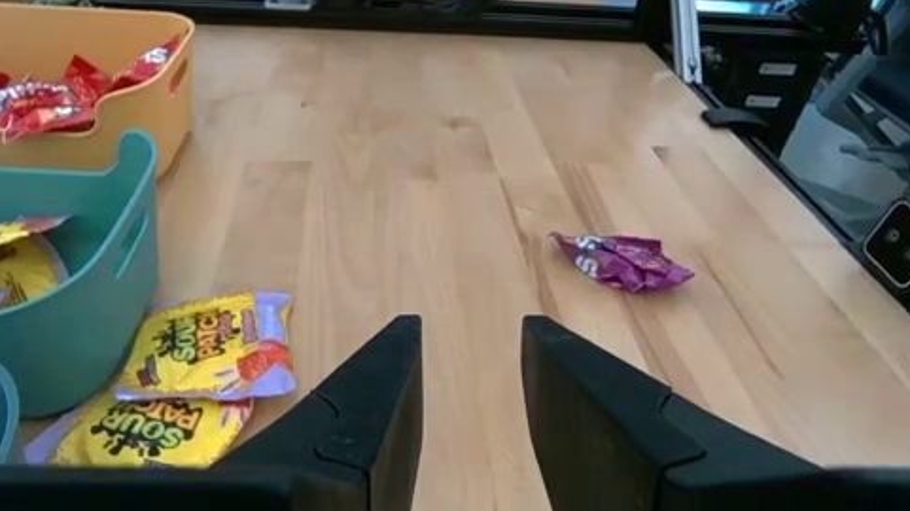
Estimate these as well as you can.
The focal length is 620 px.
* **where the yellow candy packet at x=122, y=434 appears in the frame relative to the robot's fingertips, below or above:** below
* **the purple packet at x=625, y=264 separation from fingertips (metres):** 0.283
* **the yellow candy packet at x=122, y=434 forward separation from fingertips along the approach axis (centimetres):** 11.2
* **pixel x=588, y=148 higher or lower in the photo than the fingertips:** higher
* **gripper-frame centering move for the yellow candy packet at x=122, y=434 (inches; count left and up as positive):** [5.4, -4.3]
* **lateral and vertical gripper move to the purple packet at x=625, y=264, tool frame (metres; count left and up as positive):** [-0.109, -0.087]
